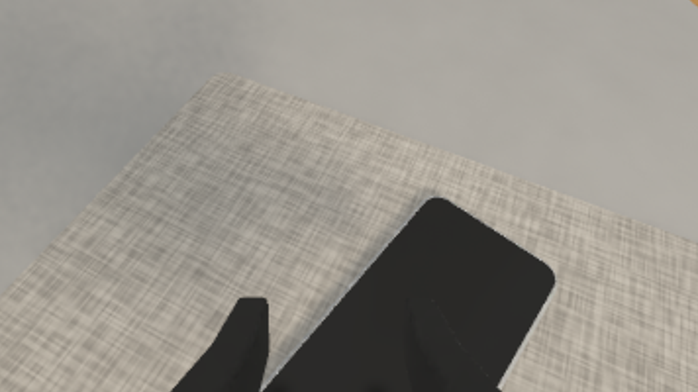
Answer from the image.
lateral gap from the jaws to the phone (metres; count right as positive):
0.006
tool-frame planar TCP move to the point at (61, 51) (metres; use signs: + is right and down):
(-0.192, -0.092)
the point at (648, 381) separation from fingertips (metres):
0.152
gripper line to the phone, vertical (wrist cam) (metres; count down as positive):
0.047
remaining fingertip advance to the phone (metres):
0.032
